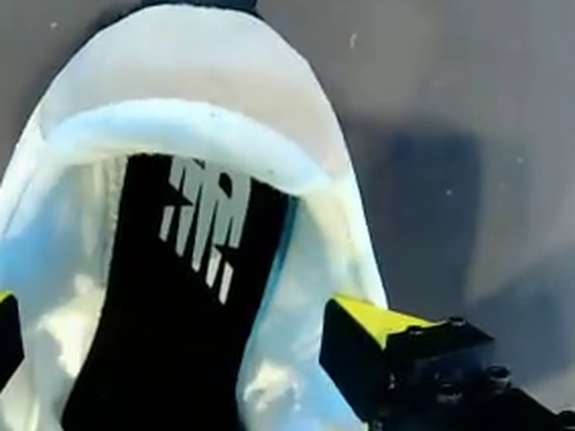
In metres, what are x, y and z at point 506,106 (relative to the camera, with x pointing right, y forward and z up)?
(0.117, 0.199, 0.049)

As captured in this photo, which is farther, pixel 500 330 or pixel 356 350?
pixel 500 330

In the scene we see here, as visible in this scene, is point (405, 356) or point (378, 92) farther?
point (378, 92)

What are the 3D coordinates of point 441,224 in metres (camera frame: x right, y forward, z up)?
(0.077, 0.204, -0.007)

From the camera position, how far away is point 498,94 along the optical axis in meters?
0.196

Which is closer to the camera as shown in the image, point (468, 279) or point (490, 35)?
point (490, 35)

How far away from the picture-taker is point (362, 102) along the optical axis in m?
0.182

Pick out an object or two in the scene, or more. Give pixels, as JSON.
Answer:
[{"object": "white shoe", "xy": [198, 98]}]

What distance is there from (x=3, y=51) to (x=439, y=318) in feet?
0.819

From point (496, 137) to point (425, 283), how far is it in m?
0.080

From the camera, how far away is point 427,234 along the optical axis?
204mm

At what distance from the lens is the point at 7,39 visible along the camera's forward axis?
143mm

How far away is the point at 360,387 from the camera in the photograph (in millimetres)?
91

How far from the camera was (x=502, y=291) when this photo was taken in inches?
8.88

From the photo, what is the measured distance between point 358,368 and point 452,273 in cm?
13.8

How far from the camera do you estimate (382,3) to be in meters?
0.173

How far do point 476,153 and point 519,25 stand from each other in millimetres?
74

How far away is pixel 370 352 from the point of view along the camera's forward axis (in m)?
0.089
